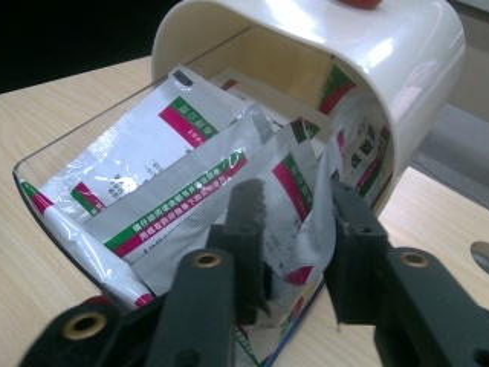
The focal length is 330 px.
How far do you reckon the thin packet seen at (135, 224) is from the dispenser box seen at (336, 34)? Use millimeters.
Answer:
About 98 millimeters.
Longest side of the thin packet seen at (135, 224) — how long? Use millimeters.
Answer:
That's around 72 millimeters.
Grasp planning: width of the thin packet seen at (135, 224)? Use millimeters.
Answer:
Close to 16 millimeters.
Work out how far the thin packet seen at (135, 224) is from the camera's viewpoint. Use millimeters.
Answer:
Looks like 108 millimeters.
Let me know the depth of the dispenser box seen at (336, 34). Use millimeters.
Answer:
I'd estimate 123 millimeters.
